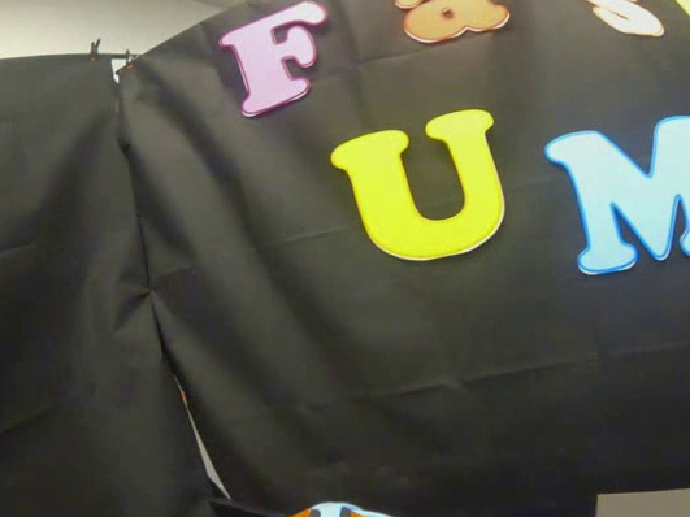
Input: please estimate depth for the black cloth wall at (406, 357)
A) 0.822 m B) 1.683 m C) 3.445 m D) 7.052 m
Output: A) 0.822 m
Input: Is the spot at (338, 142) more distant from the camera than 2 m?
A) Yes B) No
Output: B) No
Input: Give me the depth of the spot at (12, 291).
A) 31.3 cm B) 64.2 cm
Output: B) 64.2 cm
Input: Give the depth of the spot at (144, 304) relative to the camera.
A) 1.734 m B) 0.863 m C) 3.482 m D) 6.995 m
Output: B) 0.863 m
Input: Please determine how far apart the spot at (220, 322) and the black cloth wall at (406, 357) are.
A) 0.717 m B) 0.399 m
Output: B) 0.399 m
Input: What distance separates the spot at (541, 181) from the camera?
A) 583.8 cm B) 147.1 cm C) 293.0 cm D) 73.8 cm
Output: D) 73.8 cm
